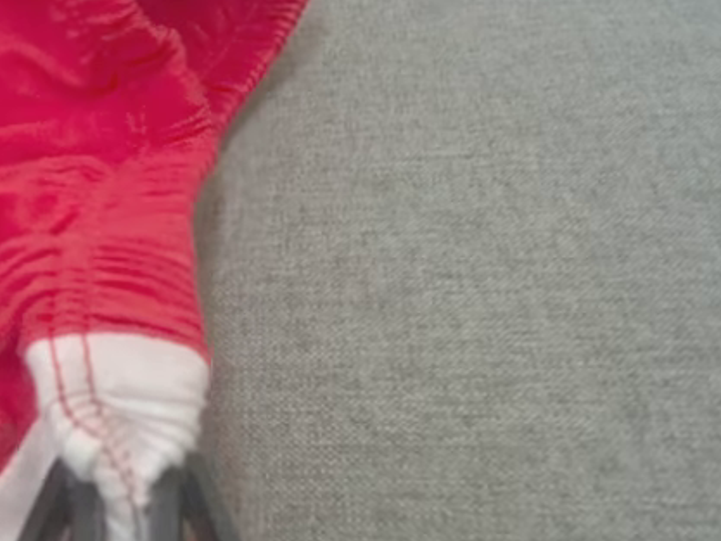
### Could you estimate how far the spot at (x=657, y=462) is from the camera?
0.132 m.

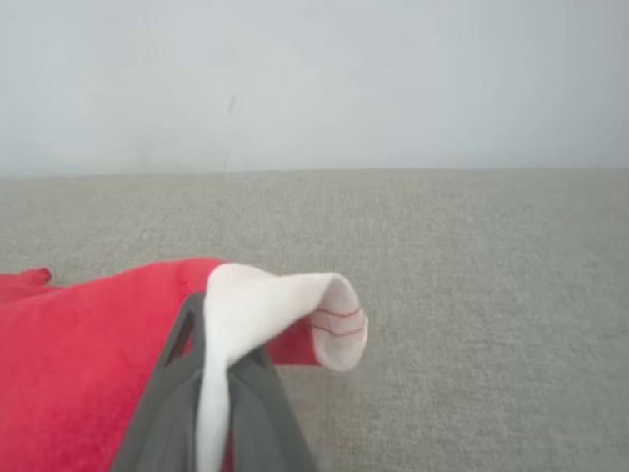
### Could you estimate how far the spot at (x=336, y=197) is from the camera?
0.286 m.

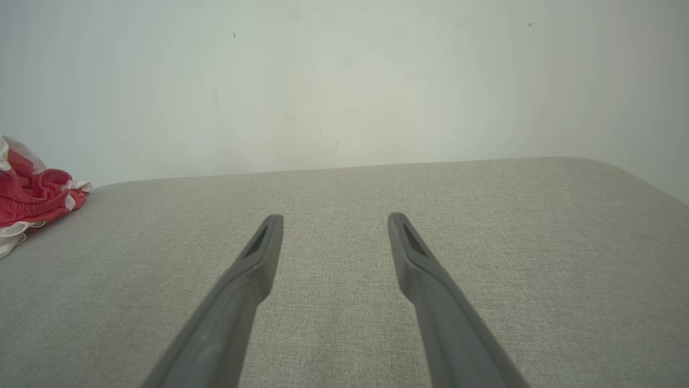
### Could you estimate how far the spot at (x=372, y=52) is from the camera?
0.518 m.

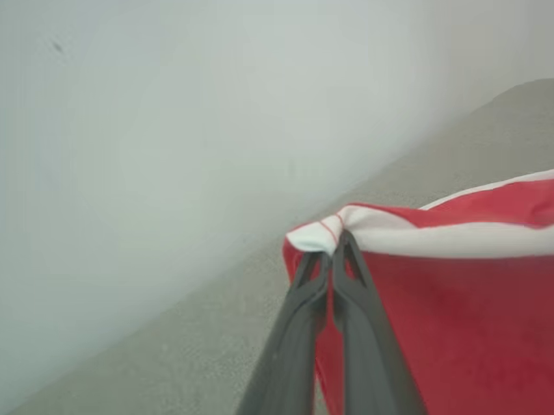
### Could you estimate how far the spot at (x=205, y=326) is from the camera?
0.285 m.

